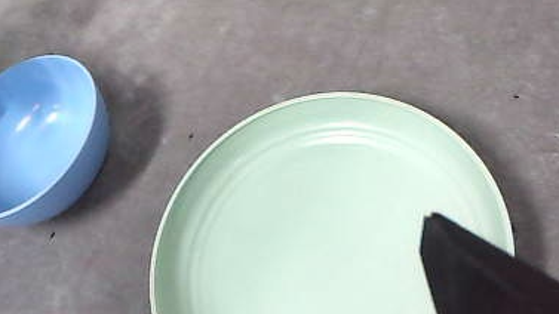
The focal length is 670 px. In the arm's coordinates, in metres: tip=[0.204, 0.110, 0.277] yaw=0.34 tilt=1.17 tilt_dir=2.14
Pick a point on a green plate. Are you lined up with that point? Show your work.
Green plate: at (294, 308)
Going straight down, the gripper lands: below the image
Error right in the image ≈ -0.065 m
Error up in the image ≈ 0.092 m
Image right, in the arm's axes = (cos(yaw), sin(yaw)) = (cos(0.34), sin(0.34)) = (0.943, 0.333)
Image up, in the arm's axes = (-sin(yaw), cos(yaw)) = (-0.333, 0.943)
Move = error right × image right + error up × image up = -0.065 × (0.943, 0.333) + 0.092 × (-0.333, 0.943) = (-0.092, 0.065) m
Target = tip + move = (0.204, 0.110) + (-0.092, 0.065) = (0.112, 0.175) m
Distance to move = √((-0.092)² + 0.065²) = 0.113 m
Lined up (within 0.02 m)? 0.113 ≥ 0.02, so no
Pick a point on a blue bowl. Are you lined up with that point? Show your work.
Blue bowl: at (20, 168)
Going straight down, the gripper lands: below the image
Error right in the image ≈ -0.268 m
Error up in the image ≈ 0.234 m
Image right, in the arm's axes = (cos(yaw), sin(yaw)) = (cos(0.34), sin(0.34)) = (0.943, 0.333)
Image up, in the arm's axes = (-sin(yaw), cos(yaw)) = (-0.333, 0.943)
Move = error right × image right + error up × image up = -0.268 × (0.943, 0.333) + 0.234 × (-0.333, 0.943) = (-0.331, 0.131) m
Target = tip + move = (0.204, 0.110) + (-0.331, 0.131) = (-0.127, 0.241) m
Distance to move = √((-0.331)² + 0.131²) = 0.356 m
Lined up (within 0.02 m)? 0.356 ≥ 0.02, so no
